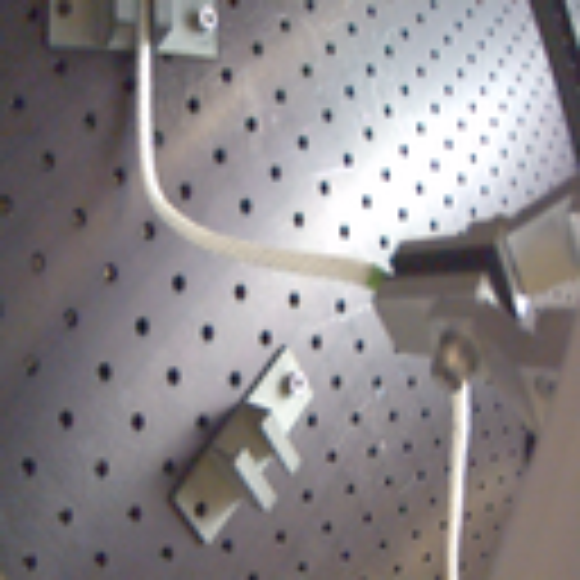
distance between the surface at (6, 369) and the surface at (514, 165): 430 millimeters
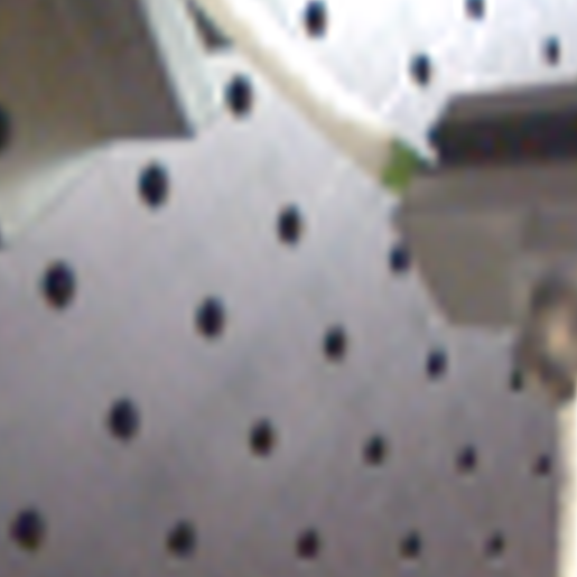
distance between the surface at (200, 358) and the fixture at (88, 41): 57 millimeters
